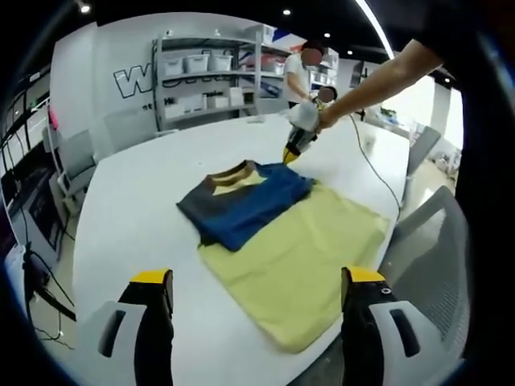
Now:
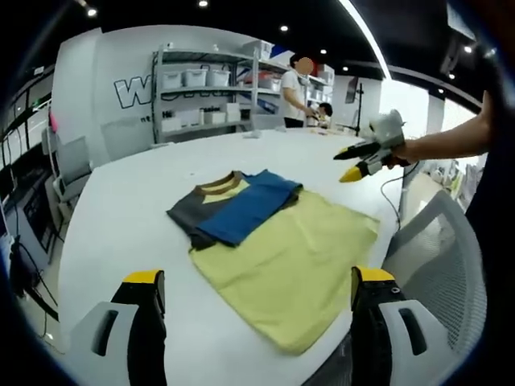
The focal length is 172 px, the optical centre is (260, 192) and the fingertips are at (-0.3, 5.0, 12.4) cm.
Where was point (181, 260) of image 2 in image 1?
[190, 256]
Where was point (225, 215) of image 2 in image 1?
[235, 209]
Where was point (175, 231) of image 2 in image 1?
[184, 225]
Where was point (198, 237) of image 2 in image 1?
[207, 232]
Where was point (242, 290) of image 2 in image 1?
[249, 288]
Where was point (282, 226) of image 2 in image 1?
[292, 223]
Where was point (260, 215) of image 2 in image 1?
[270, 209]
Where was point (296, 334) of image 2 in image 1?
[297, 333]
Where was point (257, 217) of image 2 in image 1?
[267, 212]
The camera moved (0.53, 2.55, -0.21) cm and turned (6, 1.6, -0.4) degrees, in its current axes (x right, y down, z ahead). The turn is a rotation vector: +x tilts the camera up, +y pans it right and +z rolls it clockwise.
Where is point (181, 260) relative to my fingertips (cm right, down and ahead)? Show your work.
In image 1: (190, 256)
Lens distortion: too large to triangulate
Estimated depth ≈ 24.9 cm
Right of the camera ≈ -13.3 cm
Down from the camera ≈ 11.4 cm
Offset = (right, down, depth) - fingertips = (-13.3, 11.4, 24.9) - (-0.3, 5.0, 12.4) = (-13.0, 6.4, 12.5) cm
Between the fingers? no
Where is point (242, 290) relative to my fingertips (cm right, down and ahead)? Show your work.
In image 1: (249, 288)
Lens distortion: large, but it mostly cancels out here
Corrected for the turn = (249, 288) rotated by (-6, -1.6, 0.4) degrees = (242, 313)
Parallax in y = 313 - 290 = 23 px
Pixels from centre = 313 - 192 = 121 px
Depth = (focal length · move down - pixels from centre · move ahead) / parallax = (172 · 2.55 - 121 · (-0.21)) / 23 = (438.6 - (-25.41)) / 23 = 464.01 / 23 = 20.2 cm
Right of the camera ≈ -2.4 cm
Down from the camera ≈ 13.1 cm
Offset = (right, down, depth) - fingertips = (-2.4, 13.1, 20.2) - (-0.3, 5.0, 12.4) = (-2.1, 8.1, 7.8) cm
Between the fingers? no
